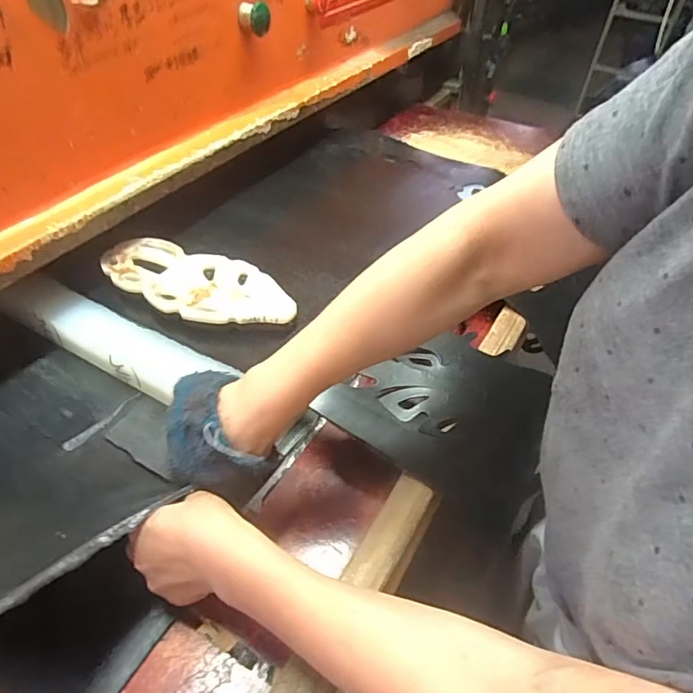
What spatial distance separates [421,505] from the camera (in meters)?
0.42

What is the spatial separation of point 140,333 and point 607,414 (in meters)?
0.44

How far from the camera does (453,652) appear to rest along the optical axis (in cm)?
25.0

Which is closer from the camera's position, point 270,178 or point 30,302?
point 30,302

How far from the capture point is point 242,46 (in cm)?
70.7

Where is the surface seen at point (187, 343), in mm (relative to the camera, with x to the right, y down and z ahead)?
(-164, -1, 519)

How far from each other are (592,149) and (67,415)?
1.615ft

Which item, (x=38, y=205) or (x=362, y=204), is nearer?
(x=38, y=205)

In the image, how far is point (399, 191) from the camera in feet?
2.57

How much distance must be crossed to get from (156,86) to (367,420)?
1.494 ft

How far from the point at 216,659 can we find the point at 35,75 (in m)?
0.53

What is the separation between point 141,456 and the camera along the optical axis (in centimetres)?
46.0

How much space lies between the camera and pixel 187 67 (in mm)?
631

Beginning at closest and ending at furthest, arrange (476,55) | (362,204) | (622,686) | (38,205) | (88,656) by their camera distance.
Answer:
(622,686)
(88,656)
(38,205)
(362,204)
(476,55)

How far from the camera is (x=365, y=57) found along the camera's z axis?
0.95 metres

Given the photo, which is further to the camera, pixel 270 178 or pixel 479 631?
pixel 270 178

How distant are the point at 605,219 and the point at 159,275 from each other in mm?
450

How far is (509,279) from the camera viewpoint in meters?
0.34

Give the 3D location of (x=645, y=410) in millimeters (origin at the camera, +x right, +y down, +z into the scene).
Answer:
(148, 33, 250)

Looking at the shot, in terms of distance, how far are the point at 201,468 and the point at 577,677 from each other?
0.873 feet

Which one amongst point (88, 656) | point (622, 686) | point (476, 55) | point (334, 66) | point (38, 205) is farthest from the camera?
point (476, 55)

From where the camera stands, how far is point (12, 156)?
1.585 feet

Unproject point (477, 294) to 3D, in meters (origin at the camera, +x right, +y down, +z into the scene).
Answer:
(0.090, -0.034, 0.351)
